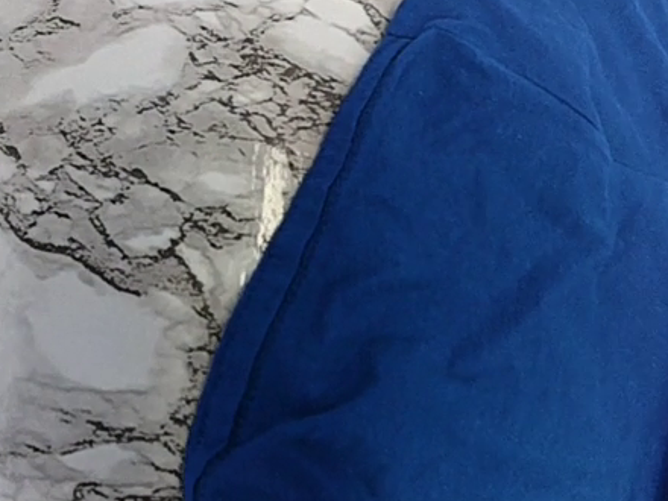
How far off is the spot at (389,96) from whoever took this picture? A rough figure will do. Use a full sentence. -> From where the picture was taken, the spot at (389,96) is about 126 mm away.
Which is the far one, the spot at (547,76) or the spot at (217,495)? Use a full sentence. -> Ranking the spot at (547,76) and the spot at (217,495) by depth, the farther comes out as the spot at (547,76).
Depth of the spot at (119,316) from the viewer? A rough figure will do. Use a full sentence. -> The estimated depth of the spot at (119,316) from the camera is 105 mm.
